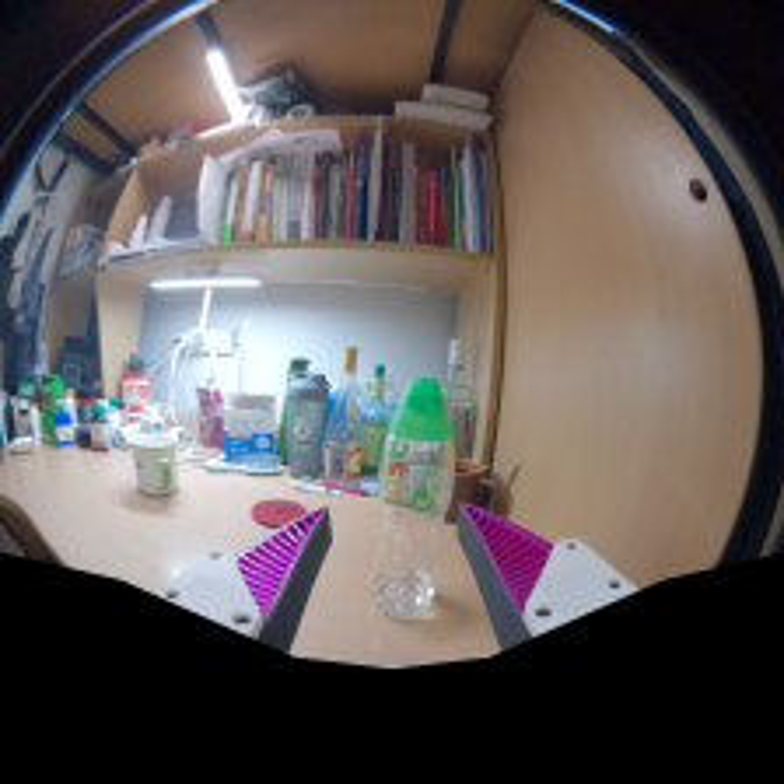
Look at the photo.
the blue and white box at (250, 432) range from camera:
63.0 cm
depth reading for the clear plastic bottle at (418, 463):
22.6 cm
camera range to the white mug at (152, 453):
36.5 cm
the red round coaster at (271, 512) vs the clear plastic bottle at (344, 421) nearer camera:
the red round coaster
